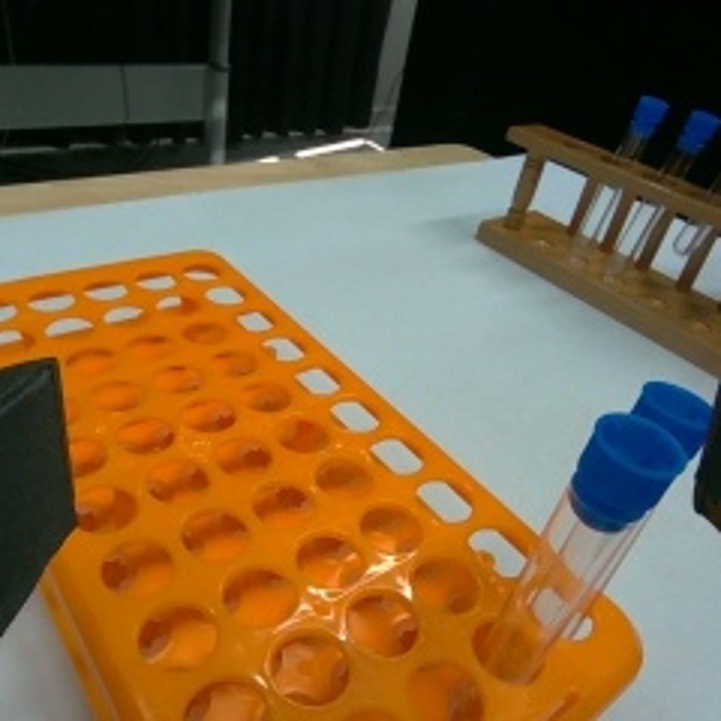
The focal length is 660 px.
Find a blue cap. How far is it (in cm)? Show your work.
Position in the image: (632, 458)
Endpoints: (600, 527), (652, 422)
Size in the image = √((652 - 600)² + (527 - 422)²) = 117 px
Real size ≈ 2.2 cm
Depth = focal length · real size / size in the image = 660 · 2.2 / 117 = 12.4 cm
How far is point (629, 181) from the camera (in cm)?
39.5
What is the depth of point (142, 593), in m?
0.164
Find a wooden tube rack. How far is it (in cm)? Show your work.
Position in the image: (689, 322)
Endpoints: (660, 340), (716, 197)
Size in the image = √((716 - 660)² + (340 - 197)²) = 154 px
Real size ≈ 8.8 cm
Depth = focal length · real size / size in the image = 660 · 8.8 / 154 = 37.7 cm
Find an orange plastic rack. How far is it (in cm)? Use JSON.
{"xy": [280, 578], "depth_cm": 17.2}
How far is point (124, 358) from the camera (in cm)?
23.7
